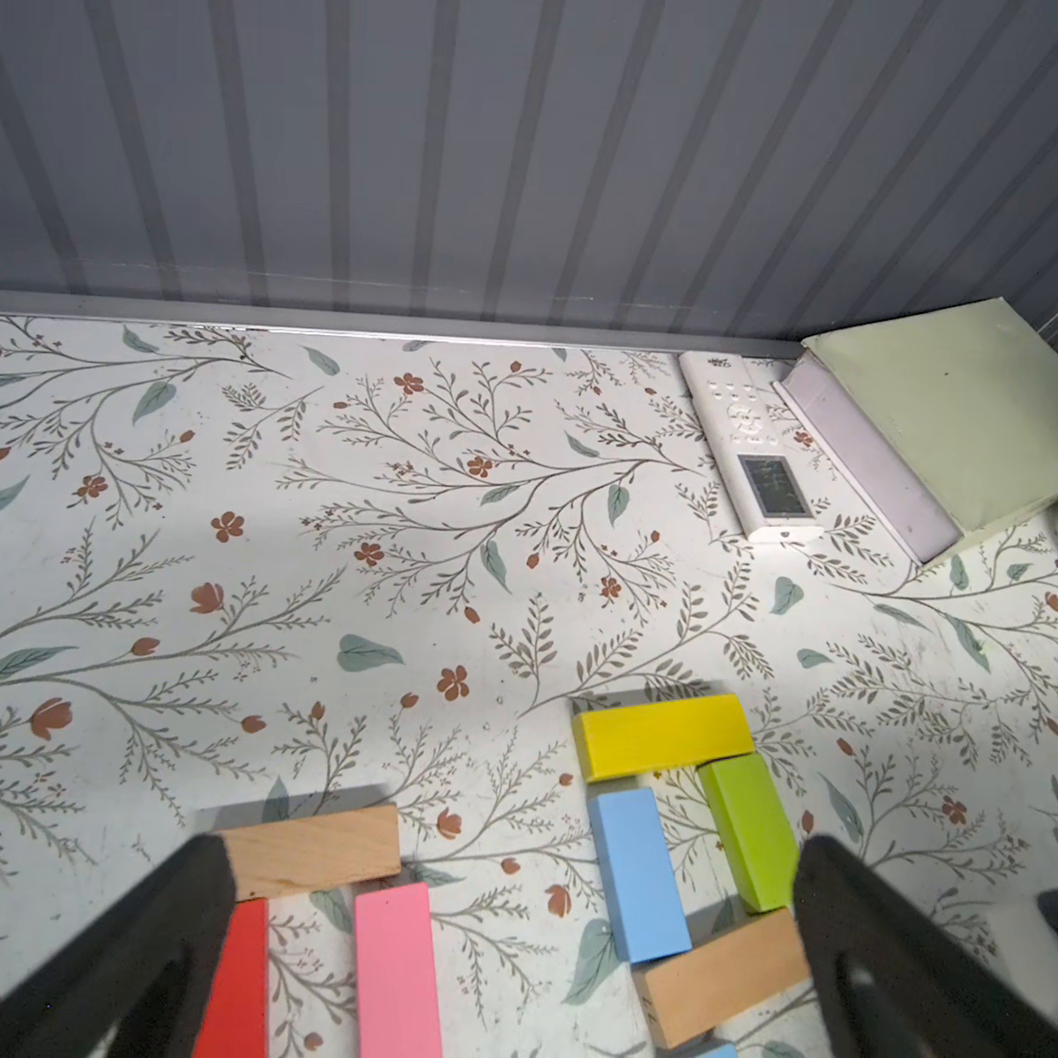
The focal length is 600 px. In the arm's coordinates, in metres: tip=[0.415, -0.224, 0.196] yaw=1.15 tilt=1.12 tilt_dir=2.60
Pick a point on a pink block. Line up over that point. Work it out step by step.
Pink block: pixel (396, 931)
Spot straight below the gripper: (404, 938)
Gap right in the image ~ -0.003 m
Gap up in the image ~ 0.003 m
Image right, in the arm's axes = (cos(yaw), sin(yaw)) = (cos(1.15), sin(1.15)) = (0.408, 0.913)
Image up, in the arm's axes = (-sin(yaw), cos(yaw)) = (-0.913, 0.408)
Move = gap right * image right + gap up * image up = -0.003 * (0.408, 0.913) + 0.003 * (-0.913, 0.408) = (-0.004, -0.002) m
Goal = tip + move = (0.415, -0.224) + (-0.004, -0.002) = (0.411, -0.226) m
Distance to move = sqrt((-0.004)**2 + (-0.002)**2) = 0.004 m
Already lined up (within 0.02 m)? 0.004 < 0.02, so yes
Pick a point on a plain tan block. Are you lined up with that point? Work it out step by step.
Plain tan block: pixel (313, 853)
Spot straight below the gripper: (404, 938)
Gap right in the image ~ -0.039 m
Gap up in the image ~ 0.026 m
Image right, in the arm's axes = (cos(yaw), sin(yaw)) = (cos(1.15), sin(1.15)) = (0.408, 0.913)
Image up, in the arm's axes = (-sin(yaw), cos(yaw)) = (-0.913, 0.408)
Move = gap right * image right + gap up * image up = -0.039 * (0.408, 0.913) + 0.026 * (-0.913, 0.408) = (-0.040, -0.025) m
Goal = tip + move = (0.415, -0.224) + (-0.040, -0.025) = (0.375, -0.249) m
Distance to move = sqrt((-0.040)**2 + (-0.025)**2) = 0.047 m
Lined up (within 0.02 m)? 0.047 >= 0.02, so no
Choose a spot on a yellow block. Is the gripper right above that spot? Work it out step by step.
Yellow block: pixel (630, 740)
Spot straight below the gripper: (404, 938)
Gap right in the image ~ 0.100 m
Gap up in the image ~ 0.077 m
Image right, in the arm's axes = (cos(yaw), sin(yaw)) = (cos(1.15), sin(1.15)) = (0.408, 0.913)
Image up, in the arm's axes = (-sin(yaw), cos(yaw)) = (-0.913, 0.408)
Move = gap right * image right + gap up * image up = 0.100 * (0.408, 0.913) + 0.077 * (-0.913, 0.408) = (-0.030, 0.123) m
Goal = tip + move = (0.415, -0.224) + (-0.030, 0.123) = (0.385, -0.101) m
Distance to move = sqrt((-0.030)**2 + 0.123**2) = 0.127 m
Lined up (within 0.02 m)? 0.127 >= 0.02, so no
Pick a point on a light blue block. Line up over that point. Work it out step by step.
Light blue block: pixel (643, 897)
Spot straight below the gripper: (404, 938)
Gap right in the image ~ 0.099 m
Gap up in the image ~ 0.015 m
Image right, in the arm's axes = (cos(yaw), sin(yaw)) = (cos(1.15), sin(1.15)) = (0.408, 0.913)
Image up, in the arm's axes = (-sin(yaw), cos(yaw)) = (-0.913, 0.408)
Move = gap right * image right + gap up * image up = 0.099 * (0.408, 0.913) + 0.015 * (-0.913, 0.408) = (0.027, 0.097) m
Goal = tip + move = (0.415, -0.224) + (0.027, 0.097) = (0.442, -0.127) m
Distance to move = sqrt(0.027**2 + 0.097**2) = 0.101 m
Already lined up (within 0.02 m)? 0.101 >= 0.02, so no
